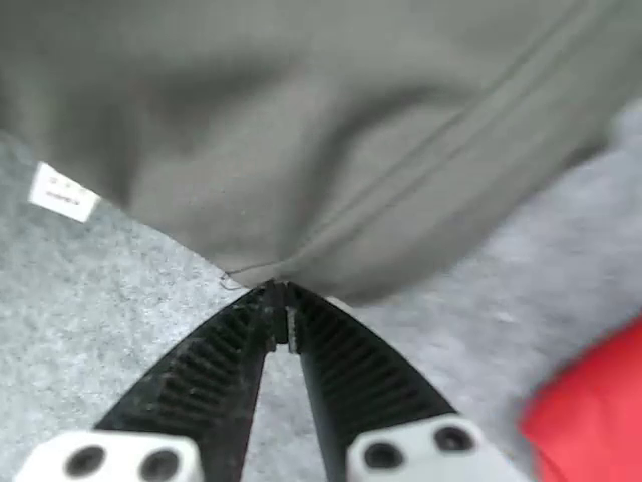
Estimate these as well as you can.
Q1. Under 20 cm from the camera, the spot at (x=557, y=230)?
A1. Yes

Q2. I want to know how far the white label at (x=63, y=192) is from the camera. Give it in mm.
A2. 141 mm

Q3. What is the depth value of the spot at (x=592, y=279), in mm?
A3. 155 mm

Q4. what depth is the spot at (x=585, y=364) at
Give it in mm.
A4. 155 mm

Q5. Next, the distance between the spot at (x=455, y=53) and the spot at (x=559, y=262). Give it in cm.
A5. 7.9 cm

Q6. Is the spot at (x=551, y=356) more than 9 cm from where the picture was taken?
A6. Yes

